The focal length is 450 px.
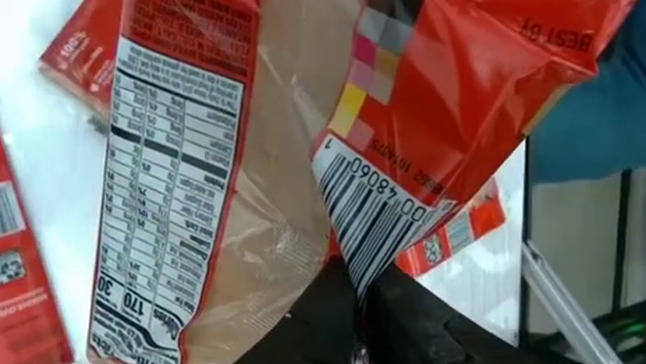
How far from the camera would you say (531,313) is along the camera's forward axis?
0.433 m

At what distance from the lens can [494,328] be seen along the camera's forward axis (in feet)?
1.430

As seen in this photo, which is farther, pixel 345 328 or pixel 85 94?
pixel 85 94

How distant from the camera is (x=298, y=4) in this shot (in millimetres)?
103

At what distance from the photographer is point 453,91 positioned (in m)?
0.087

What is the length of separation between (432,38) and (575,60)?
26mm

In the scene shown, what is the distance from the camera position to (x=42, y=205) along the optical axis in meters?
0.254

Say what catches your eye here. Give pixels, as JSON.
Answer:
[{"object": "held bag", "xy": [284, 131]}]

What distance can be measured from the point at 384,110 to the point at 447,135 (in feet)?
0.045

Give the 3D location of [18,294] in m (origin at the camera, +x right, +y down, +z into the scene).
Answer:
(-0.166, 0.062, 0.239)

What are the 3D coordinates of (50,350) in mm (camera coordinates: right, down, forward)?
(-156, 97, 250)

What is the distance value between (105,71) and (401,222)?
22.1 centimetres

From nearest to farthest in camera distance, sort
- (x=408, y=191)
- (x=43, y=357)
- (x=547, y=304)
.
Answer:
(x=408, y=191) → (x=43, y=357) → (x=547, y=304)

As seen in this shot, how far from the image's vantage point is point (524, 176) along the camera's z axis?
1.449 feet

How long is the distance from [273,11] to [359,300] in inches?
2.67

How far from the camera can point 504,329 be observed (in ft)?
1.451

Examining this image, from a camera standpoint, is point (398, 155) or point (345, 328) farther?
point (398, 155)

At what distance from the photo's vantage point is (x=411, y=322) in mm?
71
